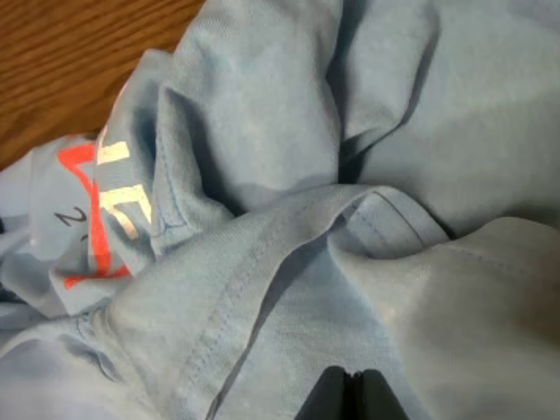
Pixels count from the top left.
(1) What is the distance between the camera and the spot at pixel x=121, y=27, in millimetres?
Solution: 221 mm
(2) What is the distance between the camera and the spot at pixel x=233, y=147, in millimetres?
Solution: 164 mm
(3) What is the distance between the camera and the spot at pixel x=338, y=129, in millimetres?
Solution: 153 mm
(4) What is the distance between the camera and the spot at pixel x=123, y=187, in millimetres?
Solution: 178 mm
(5) What is the distance between the camera and the spot at pixel x=493, y=359, in millimetres?
Solution: 121 mm
